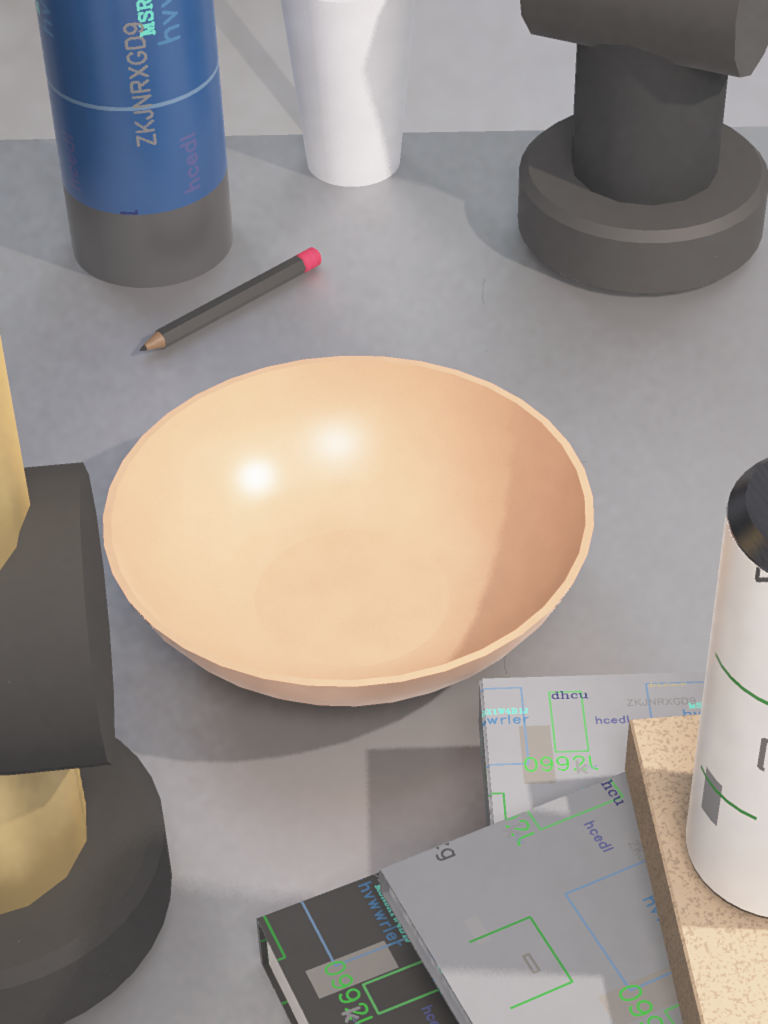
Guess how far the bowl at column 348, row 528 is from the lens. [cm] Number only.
79.9
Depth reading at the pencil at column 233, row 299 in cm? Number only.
90.7
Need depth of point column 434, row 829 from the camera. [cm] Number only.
69.2
